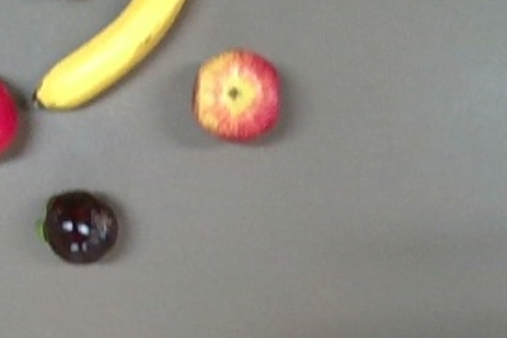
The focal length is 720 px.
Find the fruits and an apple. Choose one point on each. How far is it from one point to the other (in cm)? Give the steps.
Fruits: pixel (80, 229), depth ≈ 56.6 cm
Apple: pixel (238, 95), depth ≈ 53.9 cm
Gap across the image ≈ 15.8 cm
Depth gap = 56.6 - 53.9 = 2.7 cm
Total distance = sqrt(gap across the image^2 + depth gap^2) = sqrt(15.8^2 + 2.7^2) = 16.0 cm
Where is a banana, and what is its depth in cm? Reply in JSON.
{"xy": [132, 6], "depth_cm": 55.8}
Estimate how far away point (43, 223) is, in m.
0.581
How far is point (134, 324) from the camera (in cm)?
62.4
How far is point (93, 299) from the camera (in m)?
0.622
